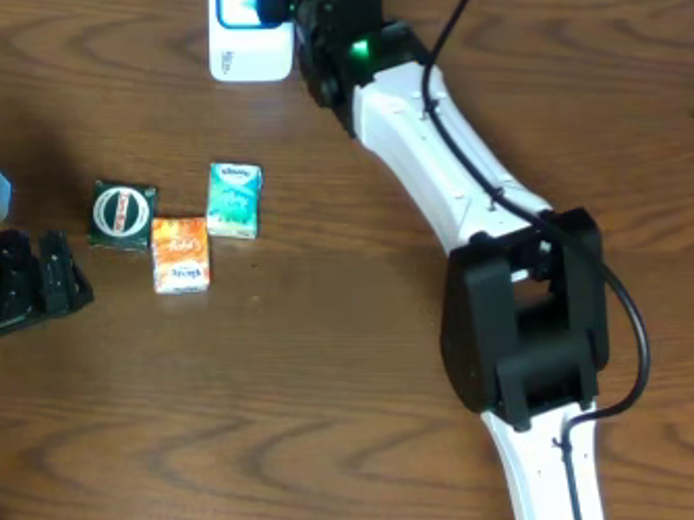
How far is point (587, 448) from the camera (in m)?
0.637
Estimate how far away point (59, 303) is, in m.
0.678
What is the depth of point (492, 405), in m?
0.610
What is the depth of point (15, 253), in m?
0.676
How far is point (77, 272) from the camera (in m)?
0.733
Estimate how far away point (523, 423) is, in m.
0.615
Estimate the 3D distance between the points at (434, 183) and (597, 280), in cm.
12.4
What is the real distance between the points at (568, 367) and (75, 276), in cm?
36.4
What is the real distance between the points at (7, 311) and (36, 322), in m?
0.022
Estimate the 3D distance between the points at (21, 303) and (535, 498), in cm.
37.9
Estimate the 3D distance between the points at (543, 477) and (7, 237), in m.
0.408
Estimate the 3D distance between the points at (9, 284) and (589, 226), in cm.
38.9
